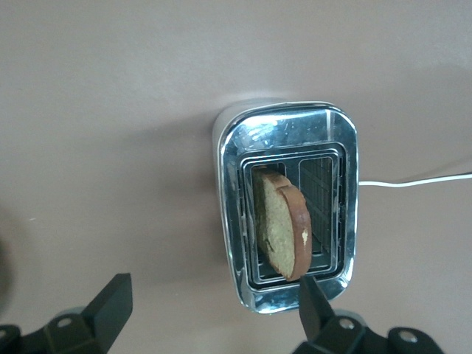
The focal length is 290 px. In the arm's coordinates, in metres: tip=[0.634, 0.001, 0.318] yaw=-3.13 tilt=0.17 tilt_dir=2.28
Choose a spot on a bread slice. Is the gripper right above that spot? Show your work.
Bread slice: at (282, 215)
Where the gripper would land: (207, 166)
Error right in the image ≈ 0.069 m
Error up in the image ≈ -0.007 m
Image right, in the arm's axes = (cos(yaw), sin(yaw)) = (cos(-3.13), sin(-3.13)) = (-1.000, -0.012)
Image up, in the arm's axes = (-sin(yaw), cos(yaw)) = (0.012, -1.000)
Move = error right · image right + error up · image up = 0.069 · (-1.000, -0.012) + (-0.007) · (0.012, -1.000) = (-0.069, 0.006) m
New position = tip + move = (0.634, 0.001) + (-0.069, 0.006) = (0.565, 0.007) m
Distance to move = √((-0.069)² + 0.006²) = 0.069 m
Lined up (within 0.02 m)? 0.069 ≥ 0.02, so no
